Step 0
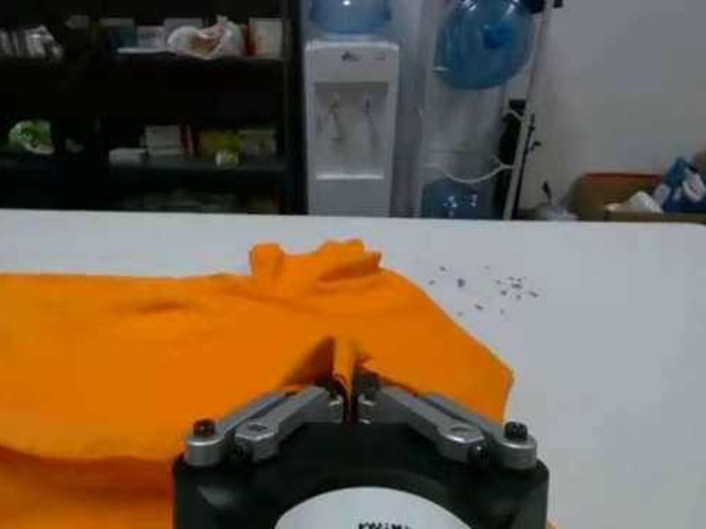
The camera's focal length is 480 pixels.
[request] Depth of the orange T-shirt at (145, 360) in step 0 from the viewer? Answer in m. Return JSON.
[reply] {"estimate_m": 0.38}
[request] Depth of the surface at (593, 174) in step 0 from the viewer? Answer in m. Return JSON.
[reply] {"estimate_m": 2.04}
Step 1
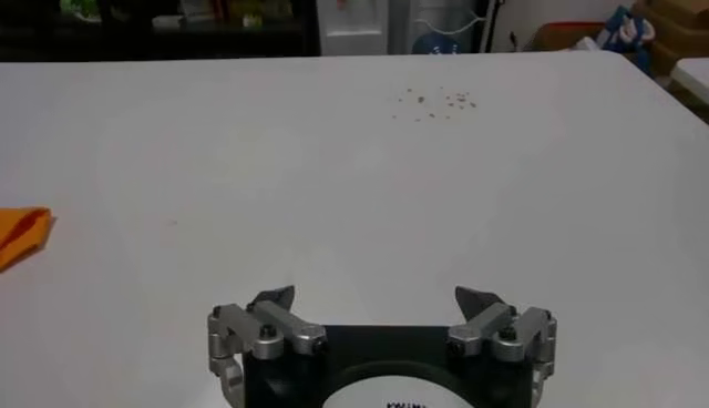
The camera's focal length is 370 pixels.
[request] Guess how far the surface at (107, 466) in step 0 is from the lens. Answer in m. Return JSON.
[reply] {"estimate_m": 0.28}
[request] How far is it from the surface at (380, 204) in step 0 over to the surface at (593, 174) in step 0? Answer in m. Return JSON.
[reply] {"estimate_m": 0.98}
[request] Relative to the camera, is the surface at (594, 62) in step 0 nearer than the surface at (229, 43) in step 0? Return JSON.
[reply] {"estimate": false}
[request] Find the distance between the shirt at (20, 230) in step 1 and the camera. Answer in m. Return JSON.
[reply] {"estimate_m": 0.34}
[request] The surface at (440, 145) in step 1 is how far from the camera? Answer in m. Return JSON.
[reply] {"estimate_m": 0.43}
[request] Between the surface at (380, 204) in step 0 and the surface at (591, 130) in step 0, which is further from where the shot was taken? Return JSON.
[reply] {"estimate": "surface at (591, 130) in step 0"}
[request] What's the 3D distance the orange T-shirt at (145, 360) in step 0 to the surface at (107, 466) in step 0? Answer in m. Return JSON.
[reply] {"estimate_m": 0.11}
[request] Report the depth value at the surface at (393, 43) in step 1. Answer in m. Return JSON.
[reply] {"estimate_m": 1.73}
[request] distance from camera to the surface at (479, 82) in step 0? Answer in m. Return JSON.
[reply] {"estimate_m": 1.46}
